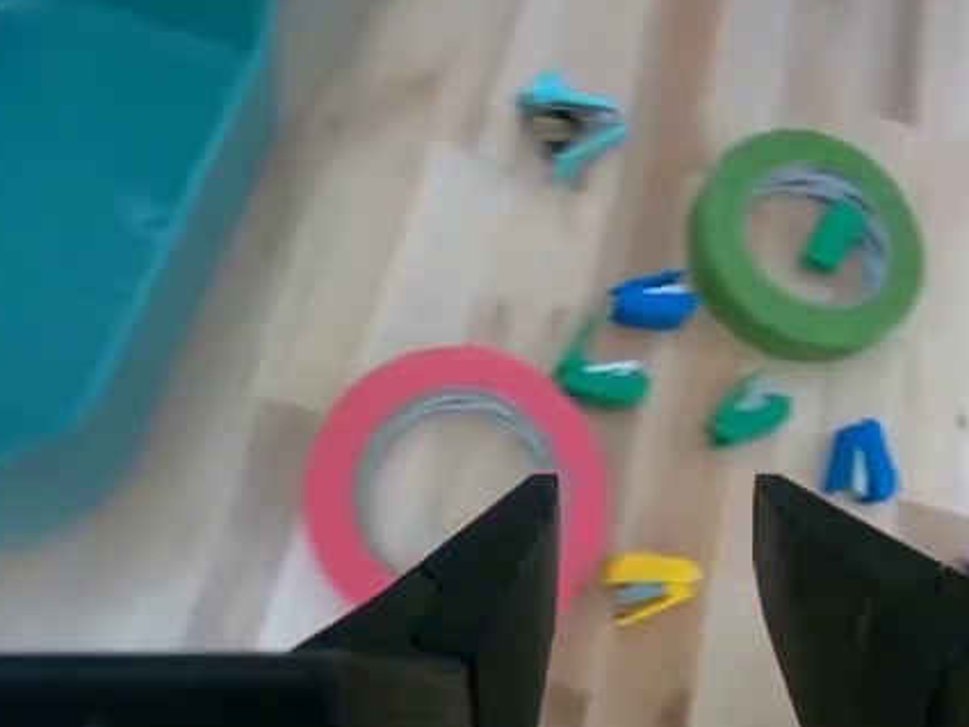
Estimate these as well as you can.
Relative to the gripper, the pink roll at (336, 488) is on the left.
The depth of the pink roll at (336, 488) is 279mm.
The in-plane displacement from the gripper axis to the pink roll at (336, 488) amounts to 108mm left and 80mm down.
